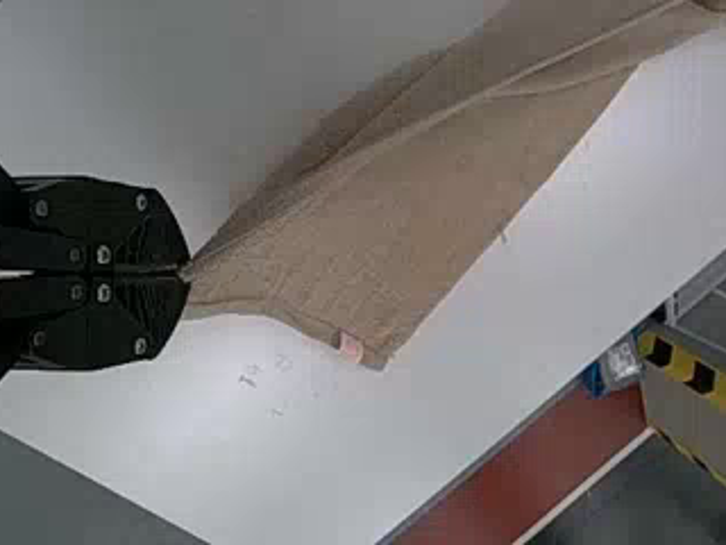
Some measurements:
Q1. distance from camera to the spot at pixel (672, 430)? Tell me briefly.
A1. 249.6 centimetres, roughly.

Q2. From the camera, how far is the spot at pixel (273, 500)? Tell me briefly.
A2. About 47.4 centimetres from the camera.

Q3. Is the gap between the camera and the spot at pixel (393, 78) smaller than 60 centimetres? Write 1 for yes and 0 for no.
A3. 1

